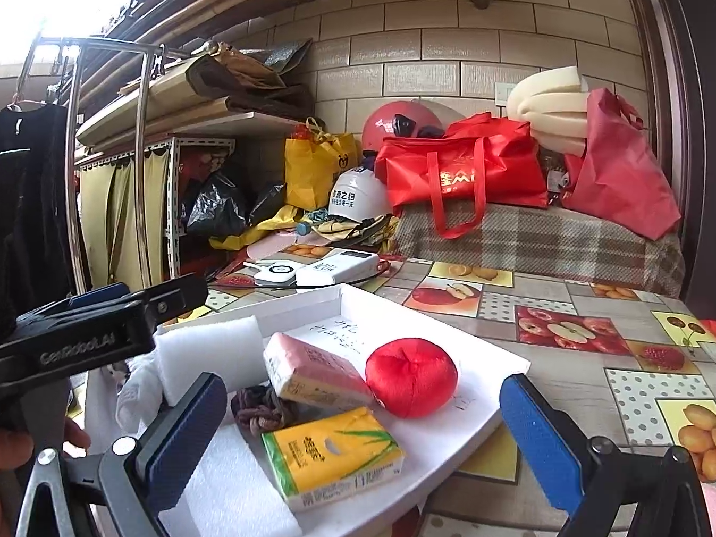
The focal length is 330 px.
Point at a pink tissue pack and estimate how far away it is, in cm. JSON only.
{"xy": [312, 371], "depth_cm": 20.2}
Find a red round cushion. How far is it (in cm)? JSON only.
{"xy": [411, 376], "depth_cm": 21.9}
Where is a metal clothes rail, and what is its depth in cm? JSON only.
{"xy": [139, 158], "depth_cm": 70.9}
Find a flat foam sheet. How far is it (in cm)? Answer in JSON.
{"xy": [233, 495], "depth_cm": 13.9}
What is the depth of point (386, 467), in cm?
16.4
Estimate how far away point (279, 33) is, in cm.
108.6
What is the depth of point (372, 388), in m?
0.230
